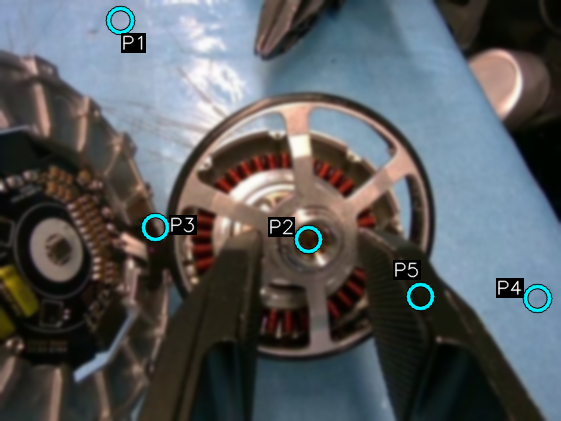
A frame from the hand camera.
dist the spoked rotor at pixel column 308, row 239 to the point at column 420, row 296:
46mm
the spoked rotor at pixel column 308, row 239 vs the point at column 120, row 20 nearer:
The spoked rotor at pixel column 308, row 239
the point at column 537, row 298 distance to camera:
164mm
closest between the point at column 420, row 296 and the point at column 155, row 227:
The point at column 420, row 296
